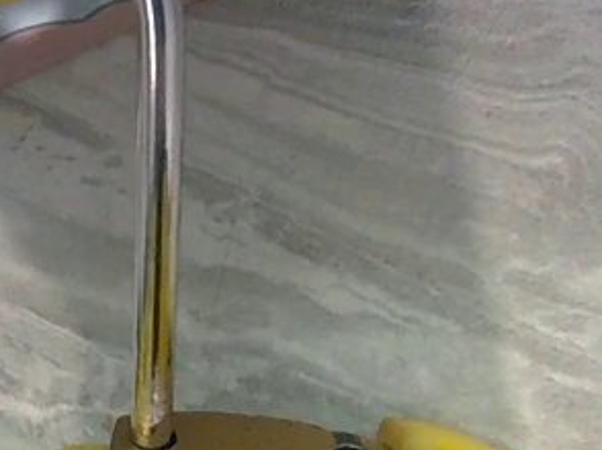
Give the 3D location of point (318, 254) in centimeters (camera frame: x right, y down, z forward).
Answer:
(0.2, 0.4, 10.1)

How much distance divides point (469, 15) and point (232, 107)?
32mm

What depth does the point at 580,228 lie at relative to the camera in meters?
0.094

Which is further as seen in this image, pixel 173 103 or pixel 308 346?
pixel 308 346

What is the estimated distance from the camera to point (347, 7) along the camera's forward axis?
102 millimetres

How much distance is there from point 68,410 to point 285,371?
3.1 cm

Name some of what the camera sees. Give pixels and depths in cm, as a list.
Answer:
- silver shackle (160, 154): 7.3 cm

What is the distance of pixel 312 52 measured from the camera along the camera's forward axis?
0.102m

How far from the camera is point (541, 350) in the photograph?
0.094 m

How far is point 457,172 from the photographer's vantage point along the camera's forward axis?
0.098 metres

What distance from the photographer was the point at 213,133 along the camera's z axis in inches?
4.14

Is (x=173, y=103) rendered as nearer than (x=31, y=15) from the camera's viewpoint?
Yes

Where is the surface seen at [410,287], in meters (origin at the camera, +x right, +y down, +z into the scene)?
(0.013, 0.007, 0.098)

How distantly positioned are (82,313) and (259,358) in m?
0.026

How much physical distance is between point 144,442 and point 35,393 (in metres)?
0.038

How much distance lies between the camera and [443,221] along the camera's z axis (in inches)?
3.85

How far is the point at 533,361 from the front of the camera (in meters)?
0.095
